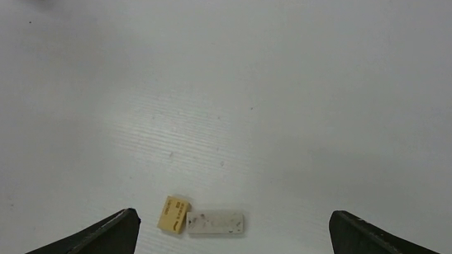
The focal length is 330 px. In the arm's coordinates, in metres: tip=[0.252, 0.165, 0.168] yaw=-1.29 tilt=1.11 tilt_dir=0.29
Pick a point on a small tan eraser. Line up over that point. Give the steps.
Small tan eraser: at (174, 209)
Going straight down, the gripper lands at: (239, 237)
Gap right in the picture ≈ -0.060 m
Gap up in the picture ≈ 0.026 m
Picture right, in the arm's axes = (cos(yaw), sin(yaw)) = (cos(-1.29), sin(-1.29)) = (0.277, -0.961)
Picture up, in the arm's axes = (-sin(yaw), cos(yaw)) = (0.961, 0.277)
Move = gap right × picture right + gap up × picture up = -0.060 × (0.277, -0.961) + 0.026 × (0.961, 0.277) = (0.008, 0.065) m
New position = tip + move = (0.252, 0.165) + (0.008, 0.065) = (0.260, 0.230) m
Distance to move = √(0.008² + 0.065²) = 0.065 m
Lined up to begin with (within 0.02 m)? 0.065 ≥ 0.02, so no
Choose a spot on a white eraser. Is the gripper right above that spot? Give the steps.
White eraser: at (213, 222)
Going straight down, the gripper lands at: (239, 237)
Gap right in the picture ≈ -0.024 m
Gap up in the picture ≈ 0.014 m
Picture right, in the arm's axes = (cos(yaw), sin(yaw)) = (cos(-1.29), sin(-1.29)) = (0.277, -0.961)
Picture up, in the arm's axes = (-sin(yaw), cos(yaw)) = (0.961, 0.277)
Move = gap right × picture right + gap up × picture up = -0.024 × (0.277, -0.961) + 0.014 × (0.961, 0.277) = (0.007, 0.027) m
New position = tip + move = (0.252, 0.165) + (0.007, 0.027) = (0.259, 0.192) m
Distance to move = √(0.007² + 0.027²) = 0.028 m
Lined up (within 0.02 m)? 0.028 ≥ 0.02, so no
